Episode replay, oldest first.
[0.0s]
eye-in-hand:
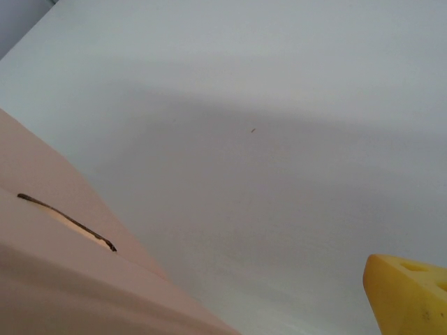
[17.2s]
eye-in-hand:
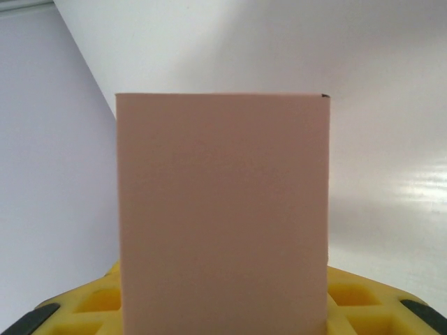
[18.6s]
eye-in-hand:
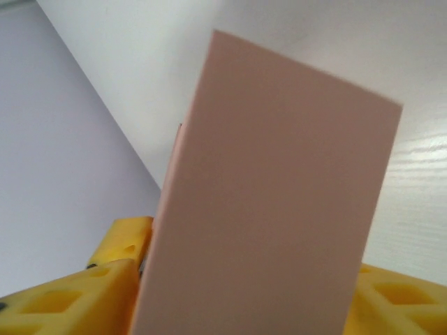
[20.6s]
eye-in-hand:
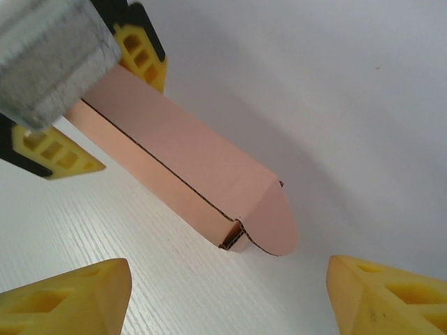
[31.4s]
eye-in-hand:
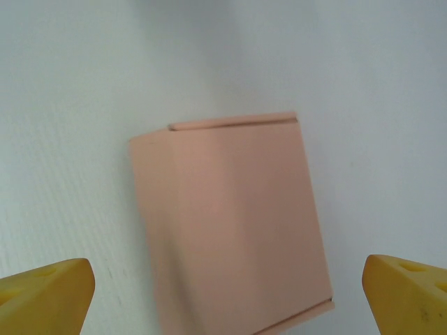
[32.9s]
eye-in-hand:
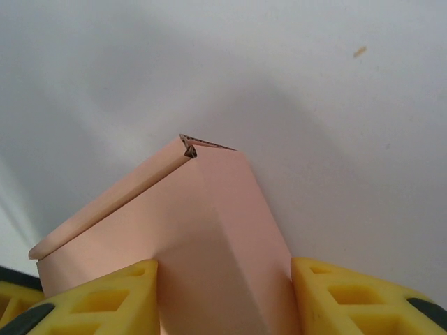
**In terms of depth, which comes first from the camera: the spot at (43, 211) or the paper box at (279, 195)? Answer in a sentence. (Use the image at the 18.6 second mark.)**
Between the spot at (43, 211) and the paper box at (279, 195), the one more in the foreground is the paper box at (279, 195).

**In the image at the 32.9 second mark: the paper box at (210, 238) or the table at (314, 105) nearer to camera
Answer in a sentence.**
Comparing how far the paper box at (210, 238) and the table at (314, 105) are from the camera, the nearer is the paper box.

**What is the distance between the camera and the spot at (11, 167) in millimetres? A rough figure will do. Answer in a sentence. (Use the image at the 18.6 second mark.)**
Measured from the camera, the spot at (11, 167) is 562 millimeters away.

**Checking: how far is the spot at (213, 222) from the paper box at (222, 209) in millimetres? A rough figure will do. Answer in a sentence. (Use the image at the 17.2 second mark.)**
The distance separating the spot at (213, 222) and the paper box at (222, 209) is roughly 3 millimeters.

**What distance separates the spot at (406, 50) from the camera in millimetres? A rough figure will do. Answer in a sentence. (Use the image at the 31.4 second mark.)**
The spot at (406, 50) lies at roughly 352 millimeters from the camera.

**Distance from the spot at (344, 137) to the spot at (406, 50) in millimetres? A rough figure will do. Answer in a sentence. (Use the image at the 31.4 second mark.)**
The real-world distance between the spot at (406, 50) and the spot at (344, 137) is approximately 175 millimeters.

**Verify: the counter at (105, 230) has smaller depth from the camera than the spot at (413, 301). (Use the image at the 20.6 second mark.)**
nope

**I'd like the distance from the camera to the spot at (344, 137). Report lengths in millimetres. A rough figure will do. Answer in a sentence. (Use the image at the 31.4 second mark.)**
The depth of the spot at (344, 137) is 288 millimeters.

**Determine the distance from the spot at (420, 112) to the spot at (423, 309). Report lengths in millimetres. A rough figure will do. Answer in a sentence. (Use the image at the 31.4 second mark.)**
Measured in 3D, the distance from the spot at (420, 112) to the spot at (423, 309) is 361 millimeters.

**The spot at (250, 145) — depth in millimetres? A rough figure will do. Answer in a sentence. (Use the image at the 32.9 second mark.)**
The camera is separated from the spot at (250, 145) by 117 millimeters.

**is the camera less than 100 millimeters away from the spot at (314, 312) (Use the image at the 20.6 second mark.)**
nope

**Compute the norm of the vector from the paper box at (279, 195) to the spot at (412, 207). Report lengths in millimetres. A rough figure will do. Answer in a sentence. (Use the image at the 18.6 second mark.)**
distance from the paper box at (279, 195) to the spot at (412, 207) is roughly 139 millimeters

